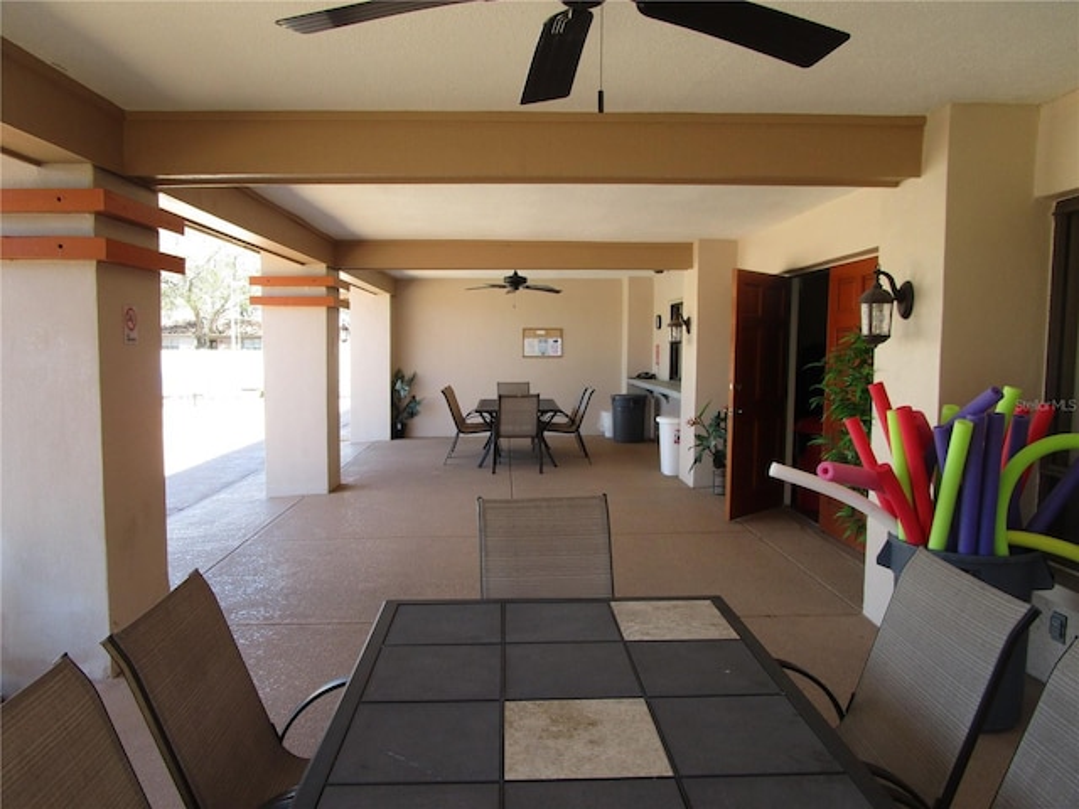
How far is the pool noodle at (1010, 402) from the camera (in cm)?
236.9
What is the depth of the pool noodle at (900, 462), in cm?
245.9
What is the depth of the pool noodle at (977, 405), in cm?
240.2
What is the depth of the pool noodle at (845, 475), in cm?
240.4
